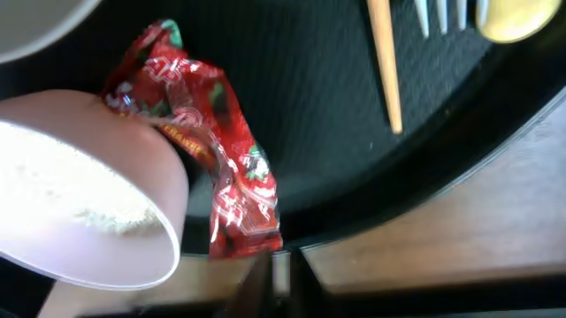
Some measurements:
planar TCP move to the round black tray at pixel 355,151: right 37 millimeters; up 11 millimeters
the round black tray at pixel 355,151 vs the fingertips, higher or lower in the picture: higher
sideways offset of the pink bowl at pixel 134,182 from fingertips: left 57 millimeters
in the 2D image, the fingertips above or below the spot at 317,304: above
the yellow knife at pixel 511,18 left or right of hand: right
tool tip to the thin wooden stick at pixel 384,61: 86 millimeters
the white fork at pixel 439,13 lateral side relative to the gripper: right
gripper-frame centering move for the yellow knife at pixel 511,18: right 75 millimeters; up 73 millimeters
